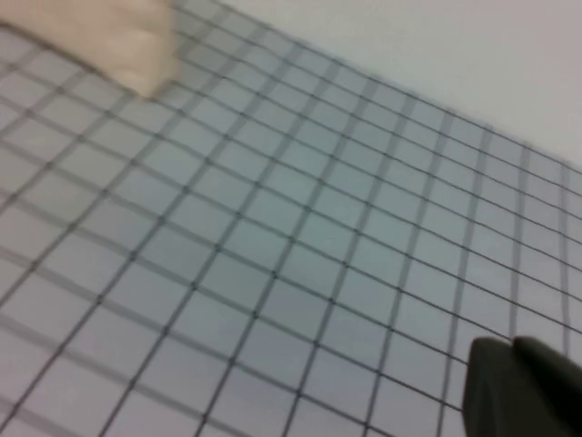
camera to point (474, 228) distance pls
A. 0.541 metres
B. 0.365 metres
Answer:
A
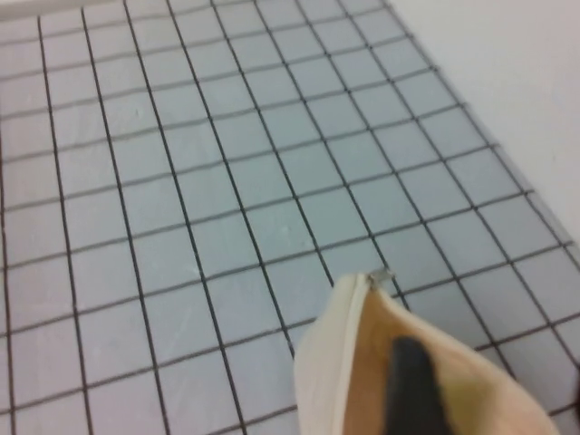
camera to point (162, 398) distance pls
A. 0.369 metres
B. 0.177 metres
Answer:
A
